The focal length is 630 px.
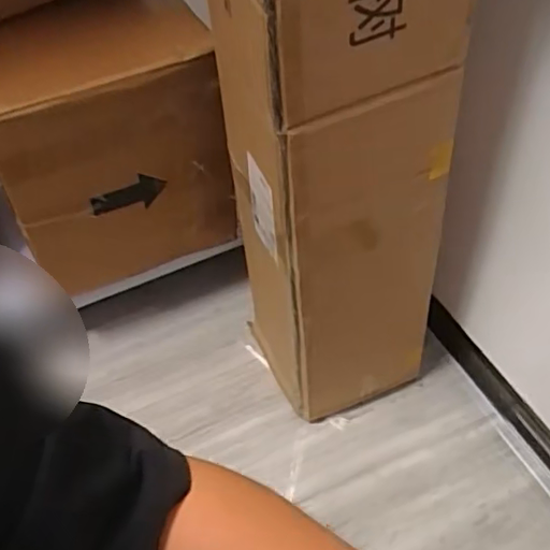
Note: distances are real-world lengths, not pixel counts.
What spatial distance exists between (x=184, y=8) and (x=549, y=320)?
663 millimetres

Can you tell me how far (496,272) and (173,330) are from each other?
1.759 ft

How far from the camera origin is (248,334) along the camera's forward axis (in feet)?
3.538

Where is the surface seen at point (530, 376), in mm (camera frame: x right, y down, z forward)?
(373, 148, 936)

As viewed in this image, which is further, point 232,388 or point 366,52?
point 232,388

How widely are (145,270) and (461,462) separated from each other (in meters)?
0.547

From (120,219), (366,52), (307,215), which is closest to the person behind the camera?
(366,52)

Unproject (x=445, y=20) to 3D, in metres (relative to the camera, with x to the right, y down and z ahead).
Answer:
(0.145, -0.217, 0.543)

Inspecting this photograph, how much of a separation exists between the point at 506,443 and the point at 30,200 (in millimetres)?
752

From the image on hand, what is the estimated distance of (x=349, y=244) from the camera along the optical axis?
0.710 metres

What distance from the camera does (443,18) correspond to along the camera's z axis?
1.772ft

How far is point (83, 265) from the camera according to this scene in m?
0.904

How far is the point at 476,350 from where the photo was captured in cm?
98.7

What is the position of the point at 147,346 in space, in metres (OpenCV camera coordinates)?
(-0.217, 0.121, 1.070)

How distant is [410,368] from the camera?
0.970 meters

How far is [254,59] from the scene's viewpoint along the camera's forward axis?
1.962 feet

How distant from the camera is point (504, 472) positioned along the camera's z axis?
0.914 m

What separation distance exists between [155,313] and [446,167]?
2.037 ft

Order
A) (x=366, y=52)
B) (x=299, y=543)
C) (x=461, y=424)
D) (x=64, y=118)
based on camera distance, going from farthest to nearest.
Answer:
1. (x=461, y=424)
2. (x=64, y=118)
3. (x=366, y=52)
4. (x=299, y=543)

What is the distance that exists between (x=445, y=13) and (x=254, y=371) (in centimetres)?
63.8

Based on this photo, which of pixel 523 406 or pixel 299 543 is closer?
pixel 299 543

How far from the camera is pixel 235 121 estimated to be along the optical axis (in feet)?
2.404

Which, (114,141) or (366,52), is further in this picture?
(114,141)
